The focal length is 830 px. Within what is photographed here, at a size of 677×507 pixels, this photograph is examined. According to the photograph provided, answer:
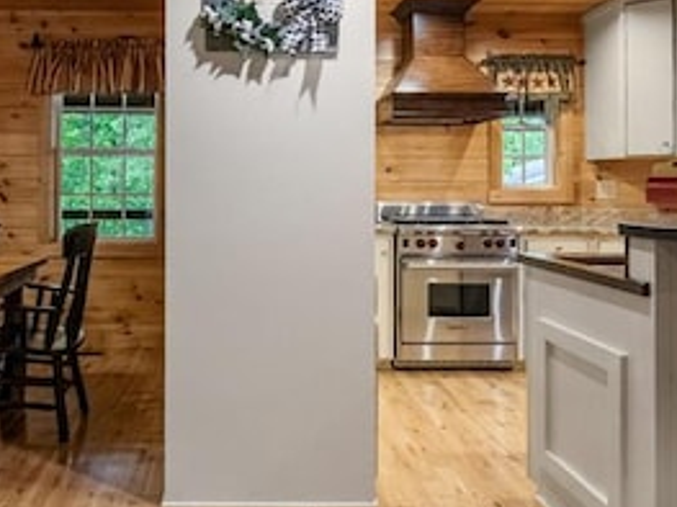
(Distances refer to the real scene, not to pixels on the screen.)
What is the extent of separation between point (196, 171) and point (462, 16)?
10.7 feet

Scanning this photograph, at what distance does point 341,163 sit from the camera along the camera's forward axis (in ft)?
9.21

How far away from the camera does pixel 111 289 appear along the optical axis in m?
5.48

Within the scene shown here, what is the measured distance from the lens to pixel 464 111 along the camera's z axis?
17.8 ft

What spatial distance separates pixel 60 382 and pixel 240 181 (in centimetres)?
150

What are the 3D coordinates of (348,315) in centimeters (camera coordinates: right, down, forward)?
(2, 20, 286)

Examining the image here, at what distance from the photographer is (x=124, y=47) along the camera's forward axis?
5285 millimetres

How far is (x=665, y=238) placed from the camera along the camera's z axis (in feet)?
6.90

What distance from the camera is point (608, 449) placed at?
244cm

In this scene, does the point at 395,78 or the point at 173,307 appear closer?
the point at 173,307

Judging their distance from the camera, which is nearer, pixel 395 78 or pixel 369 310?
pixel 369 310

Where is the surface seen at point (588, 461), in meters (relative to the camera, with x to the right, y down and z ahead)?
(0.71, 0.60, 2.60)

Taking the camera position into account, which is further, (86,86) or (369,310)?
(86,86)

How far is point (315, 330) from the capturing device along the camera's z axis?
2.85m

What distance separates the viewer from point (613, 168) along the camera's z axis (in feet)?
19.5

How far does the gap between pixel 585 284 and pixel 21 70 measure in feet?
13.7

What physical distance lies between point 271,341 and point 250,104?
81 cm

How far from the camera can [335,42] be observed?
9.08 ft

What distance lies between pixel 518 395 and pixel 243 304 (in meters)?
2.39

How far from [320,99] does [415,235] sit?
8.38 feet

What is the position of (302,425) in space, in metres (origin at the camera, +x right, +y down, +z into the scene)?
(-0.13, 0.58, 2.88)
